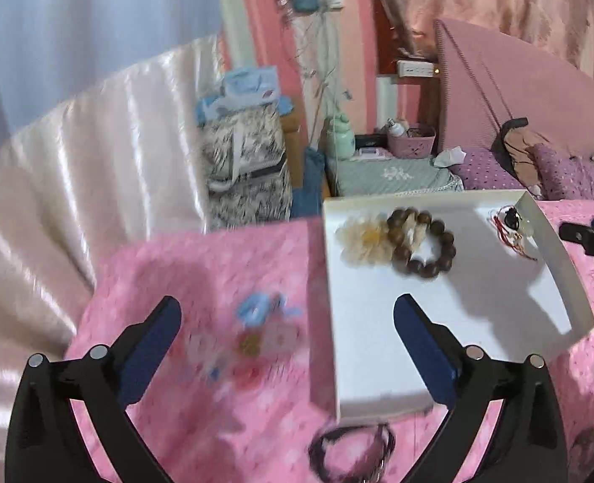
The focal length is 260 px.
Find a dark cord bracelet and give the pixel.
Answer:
(350, 458)

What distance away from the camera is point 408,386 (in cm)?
19.0

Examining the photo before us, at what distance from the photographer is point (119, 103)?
0.962 feet

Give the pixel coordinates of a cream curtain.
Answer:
[32,193]

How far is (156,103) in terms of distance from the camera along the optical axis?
0.340 metres

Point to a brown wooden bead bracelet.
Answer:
(422, 242)

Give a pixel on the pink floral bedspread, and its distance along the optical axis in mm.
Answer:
[184, 377], 205 mm

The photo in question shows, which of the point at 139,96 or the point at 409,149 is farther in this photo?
the point at 409,149

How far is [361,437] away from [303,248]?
0.688 feet

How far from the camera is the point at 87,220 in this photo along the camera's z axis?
0.928 ft

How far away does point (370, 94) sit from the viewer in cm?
86.4

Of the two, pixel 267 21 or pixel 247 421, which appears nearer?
pixel 247 421

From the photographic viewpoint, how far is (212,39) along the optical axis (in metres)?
0.670

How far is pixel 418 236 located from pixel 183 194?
1.332 feet

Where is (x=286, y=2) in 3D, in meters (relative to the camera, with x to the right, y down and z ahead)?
(-0.025, -0.785, 0.591)

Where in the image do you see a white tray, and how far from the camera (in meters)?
(447, 315), 0.226 meters

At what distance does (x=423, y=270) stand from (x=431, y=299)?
32mm

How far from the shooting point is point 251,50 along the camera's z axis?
73.6 centimetres

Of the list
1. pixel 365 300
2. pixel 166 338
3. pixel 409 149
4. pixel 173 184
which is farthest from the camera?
pixel 409 149

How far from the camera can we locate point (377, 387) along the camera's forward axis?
0.196m

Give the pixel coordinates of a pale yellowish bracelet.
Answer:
[360,242]

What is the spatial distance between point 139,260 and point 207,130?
359 mm

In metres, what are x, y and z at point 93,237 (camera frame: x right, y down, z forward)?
(-0.303, -0.001, 0.302)
